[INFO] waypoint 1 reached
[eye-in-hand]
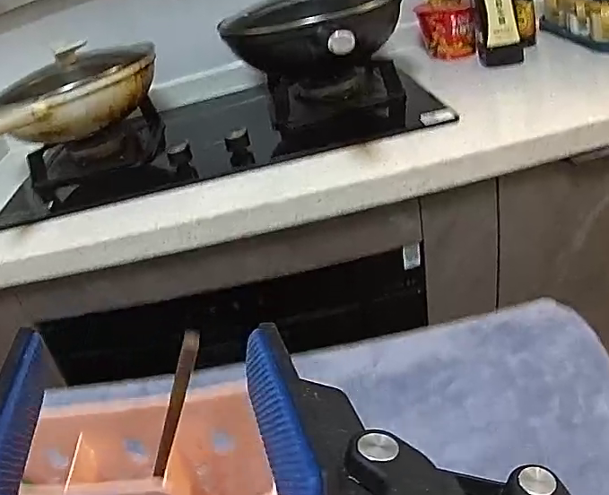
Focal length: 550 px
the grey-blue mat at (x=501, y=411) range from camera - 0.43 metres
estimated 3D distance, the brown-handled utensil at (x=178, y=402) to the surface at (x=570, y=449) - 0.31 metres
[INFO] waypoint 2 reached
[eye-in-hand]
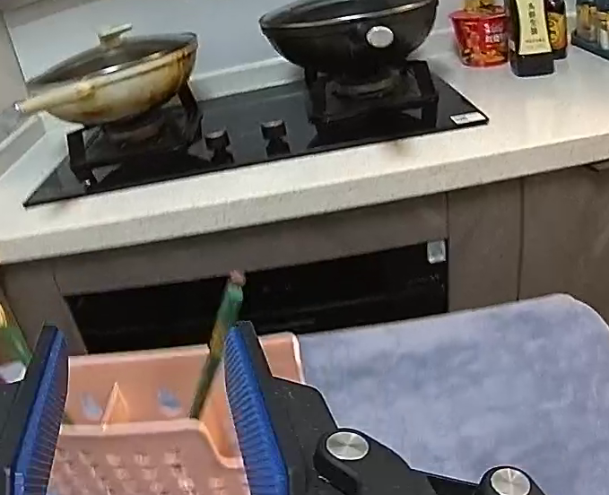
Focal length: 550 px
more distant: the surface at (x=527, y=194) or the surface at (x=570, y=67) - The surface at (x=570, y=67)
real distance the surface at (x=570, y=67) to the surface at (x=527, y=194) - 0.41 metres
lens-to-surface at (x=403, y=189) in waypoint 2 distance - 0.73 metres
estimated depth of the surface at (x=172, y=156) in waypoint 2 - 0.90 metres
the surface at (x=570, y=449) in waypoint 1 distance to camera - 0.38 metres
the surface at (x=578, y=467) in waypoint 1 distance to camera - 0.36 metres
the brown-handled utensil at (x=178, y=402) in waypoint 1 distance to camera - 0.27 metres
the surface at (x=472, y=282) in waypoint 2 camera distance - 0.83 metres
